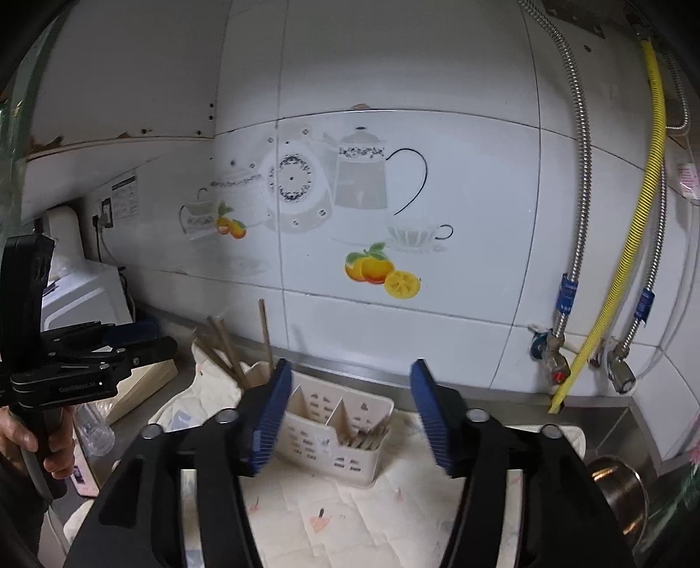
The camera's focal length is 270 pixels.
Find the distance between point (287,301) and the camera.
38.4cm
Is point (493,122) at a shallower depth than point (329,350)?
Yes
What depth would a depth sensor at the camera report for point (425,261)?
29.8cm
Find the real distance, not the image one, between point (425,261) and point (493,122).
18.0cm
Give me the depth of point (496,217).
25.0cm
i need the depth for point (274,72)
25.3cm
